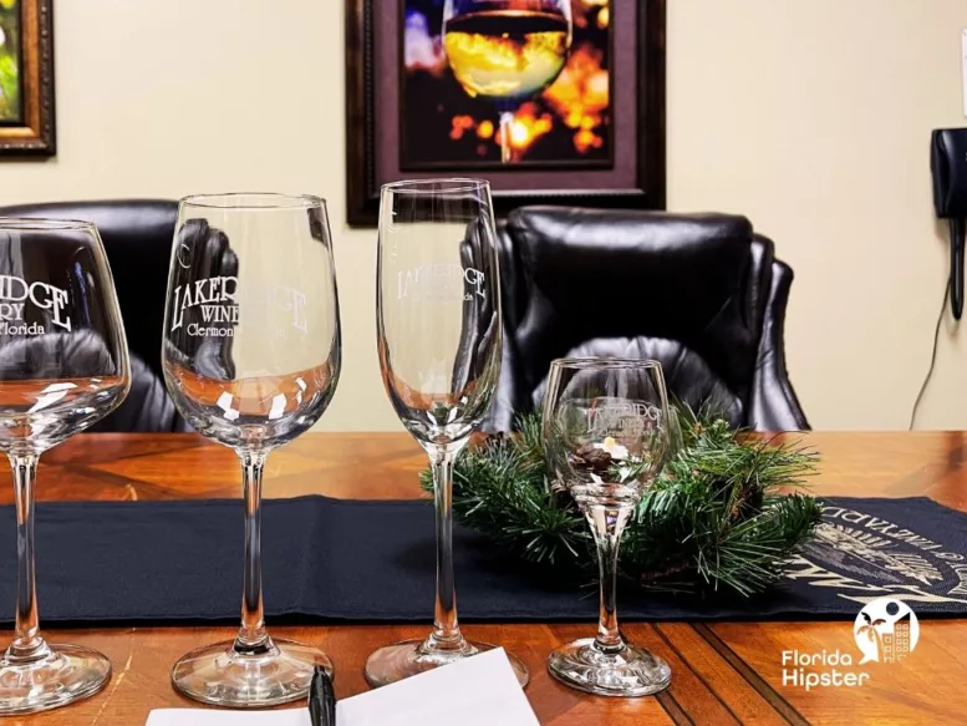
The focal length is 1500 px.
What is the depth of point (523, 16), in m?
2.605
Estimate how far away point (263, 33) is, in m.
2.625
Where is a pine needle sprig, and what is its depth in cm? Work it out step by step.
Location: (671, 524)
Edge pixels: (423, 482), (820, 513)
Apparent span = √((820 - 423)² + (513 - 482)²) = 398 px
Actual span ≈ 24.3 cm
Depth = focal length × actual span / apparent span = 1500 × 24.3 / 398 = 91.6 cm
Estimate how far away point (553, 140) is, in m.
2.626
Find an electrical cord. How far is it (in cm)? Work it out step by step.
Location: (932, 353)
Edge pixels: (912, 429), (952, 274)
Apparent span = √((952 - 912)² + (429 - 274)²) = 160 px
Actual span ≈ 28.5 cm
Depth = focal length × actual span / apparent span = 1500 × 28.5 / 160 = 267.2 cm
